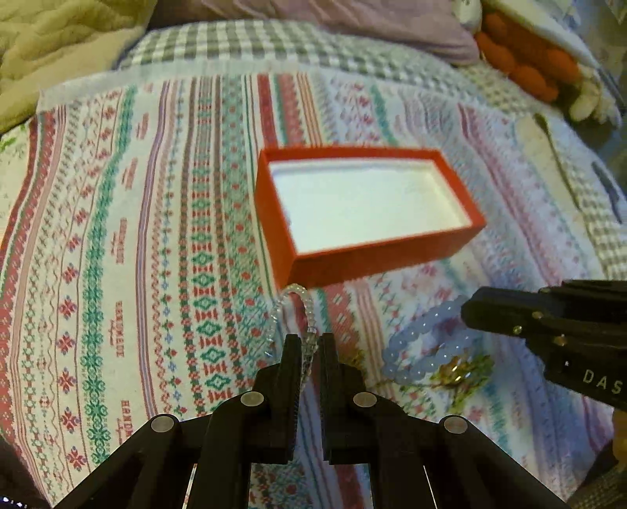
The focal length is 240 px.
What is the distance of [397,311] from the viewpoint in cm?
24.6

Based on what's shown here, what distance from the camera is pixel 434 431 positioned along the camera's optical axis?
0.200ft

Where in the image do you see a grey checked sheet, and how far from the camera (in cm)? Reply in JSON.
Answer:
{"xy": [274, 42], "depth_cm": 35.4}

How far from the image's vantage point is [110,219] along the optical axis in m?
0.21

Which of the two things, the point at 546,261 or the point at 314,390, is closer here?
the point at 314,390

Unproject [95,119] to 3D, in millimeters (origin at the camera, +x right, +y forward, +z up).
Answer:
(-284, 250, 187)

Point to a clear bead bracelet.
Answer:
[292, 297]

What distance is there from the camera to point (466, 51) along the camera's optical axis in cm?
50.9

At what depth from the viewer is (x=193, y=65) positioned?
0.30 metres

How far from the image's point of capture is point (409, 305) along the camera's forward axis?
25.1cm

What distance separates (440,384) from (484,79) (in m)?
0.74

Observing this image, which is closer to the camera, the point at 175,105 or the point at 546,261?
the point at 175,105

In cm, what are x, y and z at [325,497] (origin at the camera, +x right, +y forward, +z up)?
(0.9, 15.8, -17.7)

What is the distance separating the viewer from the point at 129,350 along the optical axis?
0.569 feet

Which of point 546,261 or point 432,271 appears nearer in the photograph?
point 432,271

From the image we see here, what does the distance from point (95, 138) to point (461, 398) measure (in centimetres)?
49.8

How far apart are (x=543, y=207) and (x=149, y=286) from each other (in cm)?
58.4

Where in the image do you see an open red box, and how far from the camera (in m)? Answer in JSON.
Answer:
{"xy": [352, 258], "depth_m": 0.213}

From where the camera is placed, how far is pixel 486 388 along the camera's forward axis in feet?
0.74

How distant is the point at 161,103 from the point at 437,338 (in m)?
0.41

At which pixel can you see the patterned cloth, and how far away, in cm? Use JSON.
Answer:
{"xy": [117, 234], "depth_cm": 20.7}
